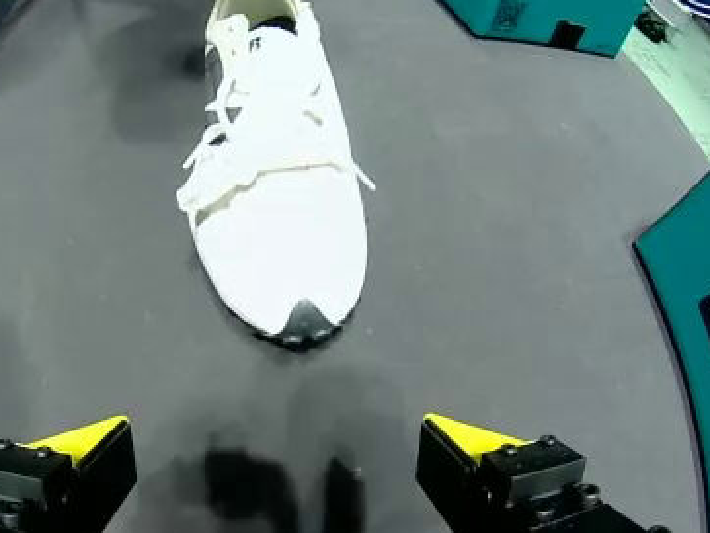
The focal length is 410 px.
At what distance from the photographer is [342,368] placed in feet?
0.786

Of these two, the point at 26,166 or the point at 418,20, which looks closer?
the point at 26,166

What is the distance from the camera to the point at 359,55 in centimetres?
38.1

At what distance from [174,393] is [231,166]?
13.3 centimetres

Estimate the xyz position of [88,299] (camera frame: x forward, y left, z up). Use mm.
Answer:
(228, 172, -21)

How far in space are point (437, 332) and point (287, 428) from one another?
0.363ft

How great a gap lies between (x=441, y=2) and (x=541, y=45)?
0.146 meters

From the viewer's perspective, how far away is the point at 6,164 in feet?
0.863

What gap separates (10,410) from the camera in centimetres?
18.3

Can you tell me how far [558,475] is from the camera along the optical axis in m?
0.069

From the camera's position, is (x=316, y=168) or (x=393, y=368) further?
(x=393, y=368)

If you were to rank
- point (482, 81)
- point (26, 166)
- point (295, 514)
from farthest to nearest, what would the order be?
point (482, 81), point (26, 166), point (295, 514)

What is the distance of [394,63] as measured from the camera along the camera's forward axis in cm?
38.2

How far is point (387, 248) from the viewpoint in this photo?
281mm

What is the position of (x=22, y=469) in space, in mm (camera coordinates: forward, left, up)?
(53, 61, -40)

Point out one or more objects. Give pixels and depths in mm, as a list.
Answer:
- shoe (268,178): 208 mm

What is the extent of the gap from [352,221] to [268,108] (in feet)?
0.259

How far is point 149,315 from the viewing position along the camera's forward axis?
9.14 inches
